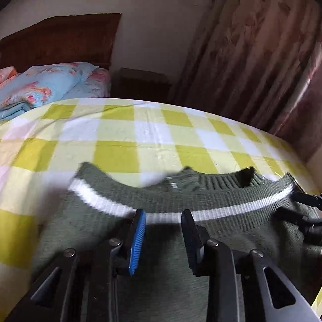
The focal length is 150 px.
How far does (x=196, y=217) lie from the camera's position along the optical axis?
0.13 meters

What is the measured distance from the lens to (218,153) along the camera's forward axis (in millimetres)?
244

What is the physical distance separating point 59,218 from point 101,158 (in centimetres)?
9.3

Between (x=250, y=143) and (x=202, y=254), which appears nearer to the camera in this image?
(x=202, y=254)

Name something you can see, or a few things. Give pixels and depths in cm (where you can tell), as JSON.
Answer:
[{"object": "nightstand", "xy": [141, 81], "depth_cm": 116.9}, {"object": "wooden headboard", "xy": [54, 40]}, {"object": "dark green knitted sweater", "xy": [240, 195], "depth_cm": 16.1}, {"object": "bed", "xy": [121, 138], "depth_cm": 20.5}]

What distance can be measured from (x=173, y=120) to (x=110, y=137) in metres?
0.13

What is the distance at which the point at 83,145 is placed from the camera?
17.8cm

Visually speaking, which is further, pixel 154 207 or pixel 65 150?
pixel 65 150

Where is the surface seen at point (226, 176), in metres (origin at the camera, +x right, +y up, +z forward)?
(0.087, -0.020, 0.190)

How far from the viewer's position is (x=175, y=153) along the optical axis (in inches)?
8.33

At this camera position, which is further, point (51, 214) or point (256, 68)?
point (256, 68)

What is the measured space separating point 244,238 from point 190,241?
0.293ft

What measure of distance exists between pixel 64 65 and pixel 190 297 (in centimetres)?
111.7

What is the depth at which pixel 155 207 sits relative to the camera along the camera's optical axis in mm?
128

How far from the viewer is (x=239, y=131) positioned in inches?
13.40

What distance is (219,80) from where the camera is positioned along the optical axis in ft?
2.88

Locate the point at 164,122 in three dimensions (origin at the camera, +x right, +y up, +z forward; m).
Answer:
(0.007, 0.066, 0.262)

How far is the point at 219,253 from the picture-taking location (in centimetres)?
6.3
